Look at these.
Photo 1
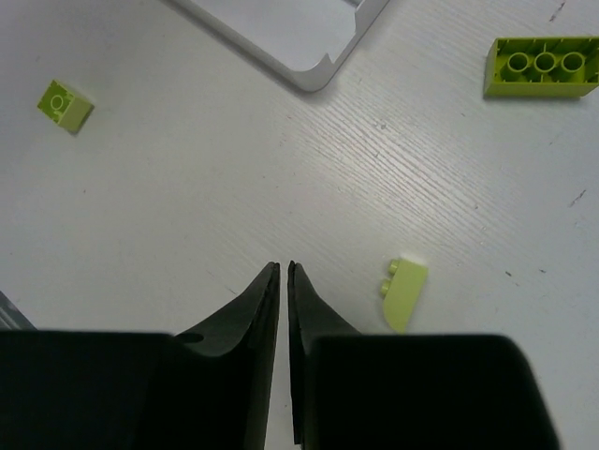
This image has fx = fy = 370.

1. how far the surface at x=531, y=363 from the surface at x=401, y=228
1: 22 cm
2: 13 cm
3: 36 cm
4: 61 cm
2
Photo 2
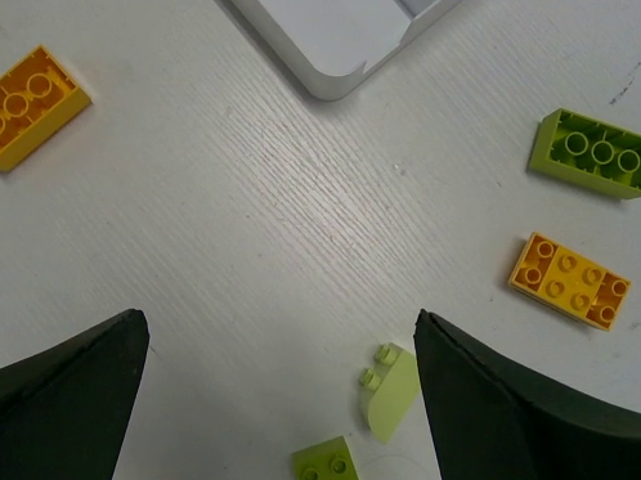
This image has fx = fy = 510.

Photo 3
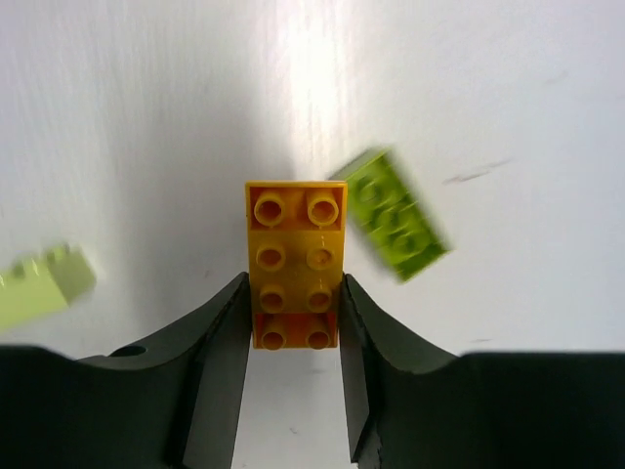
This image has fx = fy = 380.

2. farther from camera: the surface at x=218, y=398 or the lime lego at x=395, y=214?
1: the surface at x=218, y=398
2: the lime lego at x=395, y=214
2
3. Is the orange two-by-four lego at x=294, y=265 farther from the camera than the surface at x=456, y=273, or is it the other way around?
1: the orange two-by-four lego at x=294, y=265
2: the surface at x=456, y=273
2
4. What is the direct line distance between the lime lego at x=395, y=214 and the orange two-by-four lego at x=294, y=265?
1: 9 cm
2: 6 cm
1
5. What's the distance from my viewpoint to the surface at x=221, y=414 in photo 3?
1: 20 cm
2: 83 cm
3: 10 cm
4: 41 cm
3
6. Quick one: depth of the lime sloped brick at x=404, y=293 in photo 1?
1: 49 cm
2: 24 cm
2
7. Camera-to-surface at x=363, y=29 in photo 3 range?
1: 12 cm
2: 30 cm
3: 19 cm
3
